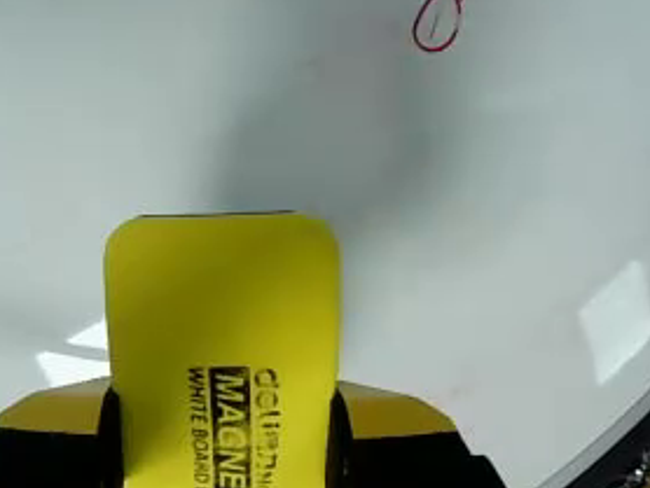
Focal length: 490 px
- The yellow eraser at column 218, row 335 and the whiteboard at column 52, row 1: which is further from the camera?
- In this photo, of the yellow eraser at column 218, row 335 and the whiteboard at column 52, row 1, the more distant one is the whiteboard.
- Check the photo: how much farther is pixel column 230, row 19 than pixel column 141, row 458 (centimetres)?
- Pixel column 230, row 19 sits deeper in the scene than pixel column 141, row 458, by 9.7 centimetres.
- how far away is the yellow eraser at column 218, row 335 from the whiteboard at column 52, row 1
Measure in centimetres.
- A straight line from the whiteboard at column 52, row 1 to the yellow eraser at column 218, row 335 would be 17.4 centimetres long.
- Measure the straight-line distance from pixel column 71, row 120 to pixel column 141, row 458. Measure in centimetres.
- The Euclidean distance from pixel column 71, row 120 to pixel column 141, row 458 measures 14.8 centimetres.
- How much farther from the camera is pixel column 555, row 479 than pixel column 59, row 40 (centimetres)?
- The front-to-back separation from pixel column 59, row 40 back to pixel column 555, row 479 is 8.0 centimetres.
- Estimate how far from the lens pixel column 71, row 120 is. Measure in centimetres.
- From the lens, pixel column 71, row 120 is about 18.0 centimetres away.
